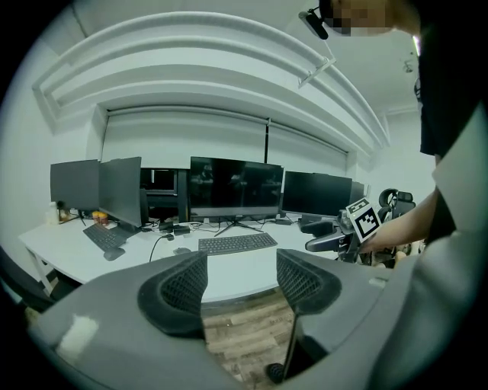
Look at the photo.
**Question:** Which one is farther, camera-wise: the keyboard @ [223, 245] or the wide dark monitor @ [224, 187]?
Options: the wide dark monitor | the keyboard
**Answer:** the wide dark monitor

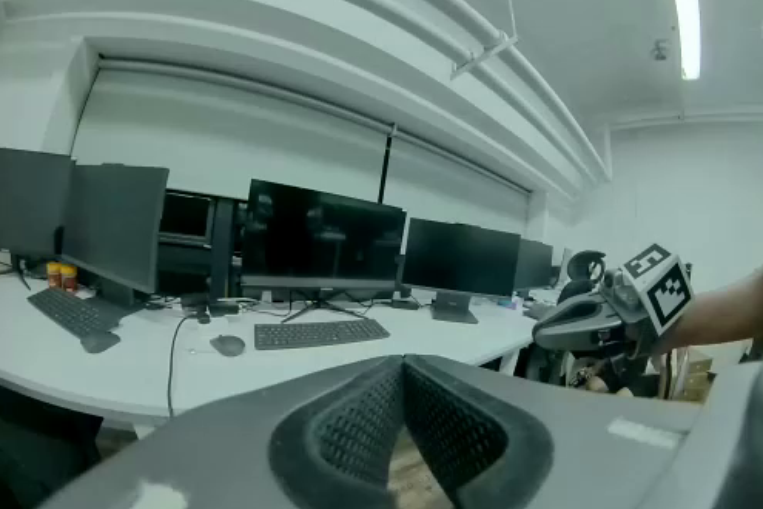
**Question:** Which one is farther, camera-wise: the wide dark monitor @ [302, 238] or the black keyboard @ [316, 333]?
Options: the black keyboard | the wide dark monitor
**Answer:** the wide dark monitor

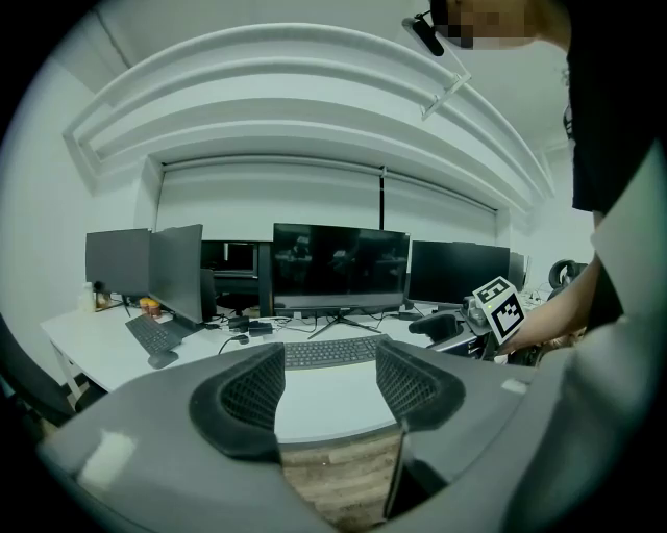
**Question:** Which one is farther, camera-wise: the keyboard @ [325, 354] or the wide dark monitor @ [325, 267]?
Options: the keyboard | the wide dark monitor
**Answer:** the wide dark monitor

